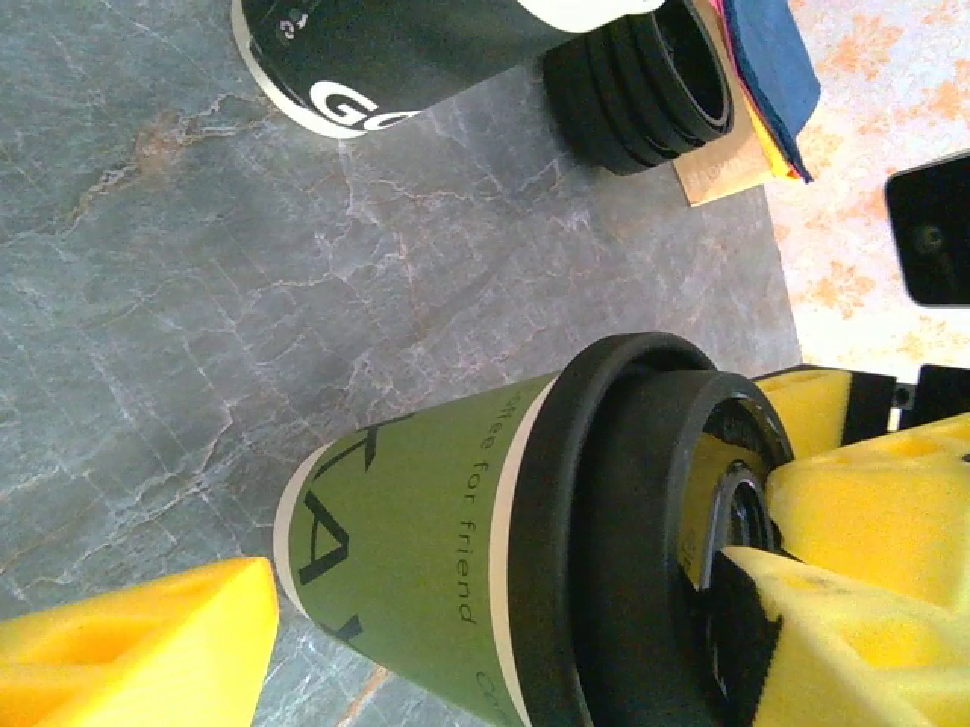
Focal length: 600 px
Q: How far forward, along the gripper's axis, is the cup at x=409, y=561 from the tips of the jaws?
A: ~0.02 m.
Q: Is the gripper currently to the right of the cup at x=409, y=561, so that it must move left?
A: Yes.
